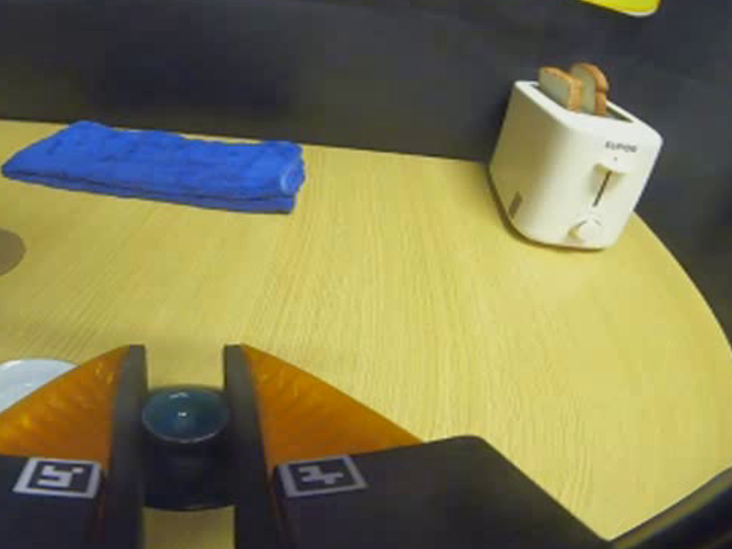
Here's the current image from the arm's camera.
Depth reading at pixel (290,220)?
518 millimetres
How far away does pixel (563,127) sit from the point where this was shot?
457 millimetres
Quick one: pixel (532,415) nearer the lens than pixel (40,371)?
No
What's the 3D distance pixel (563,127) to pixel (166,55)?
487 millimetres
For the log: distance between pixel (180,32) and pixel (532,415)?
599 millimetres
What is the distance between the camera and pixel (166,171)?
531 millimetres
